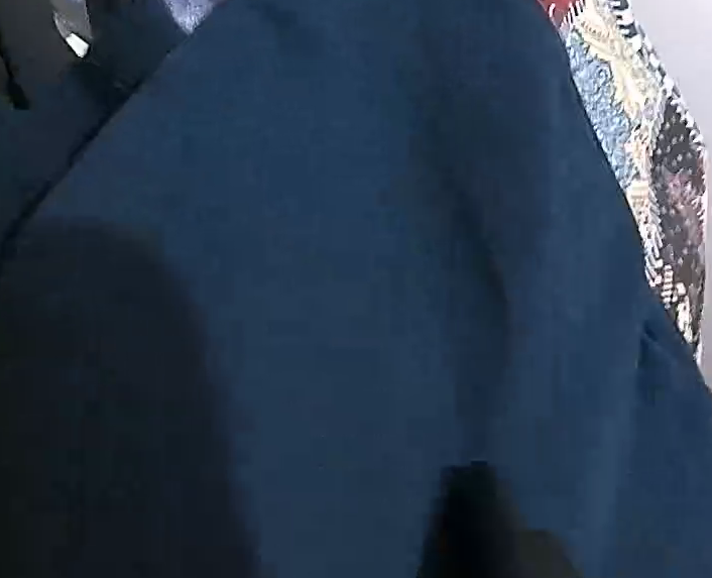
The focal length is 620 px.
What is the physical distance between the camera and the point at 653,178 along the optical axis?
45.9cm

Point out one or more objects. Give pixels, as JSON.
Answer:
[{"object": "navy garment", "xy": [319, 279]}]

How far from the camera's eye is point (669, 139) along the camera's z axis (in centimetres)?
52.3

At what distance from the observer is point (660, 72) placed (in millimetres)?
555

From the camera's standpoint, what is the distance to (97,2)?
13.8cm

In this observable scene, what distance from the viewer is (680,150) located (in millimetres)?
540

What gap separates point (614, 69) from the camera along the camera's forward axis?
47.2 centimetres

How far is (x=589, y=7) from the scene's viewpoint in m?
0.460
